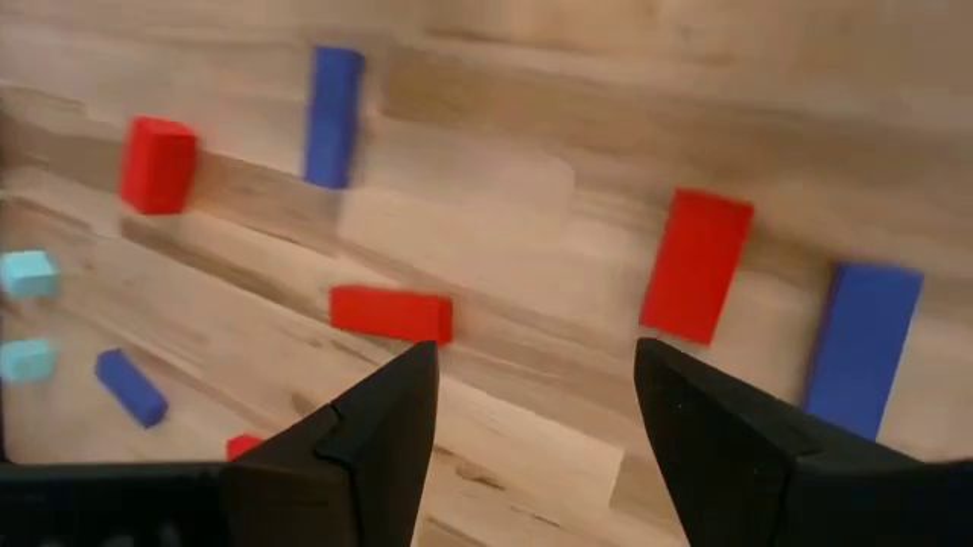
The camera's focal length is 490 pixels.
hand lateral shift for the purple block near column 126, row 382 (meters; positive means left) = +0.322
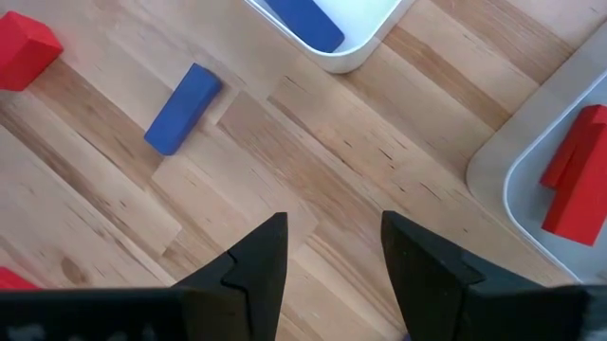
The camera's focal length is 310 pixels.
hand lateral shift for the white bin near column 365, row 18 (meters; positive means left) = -0.032
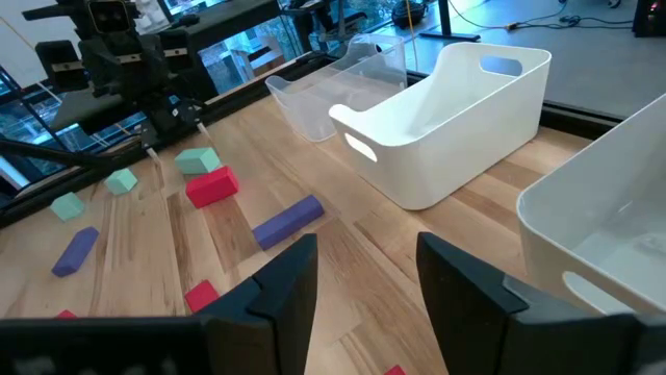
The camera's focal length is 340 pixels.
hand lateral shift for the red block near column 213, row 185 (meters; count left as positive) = +0.175
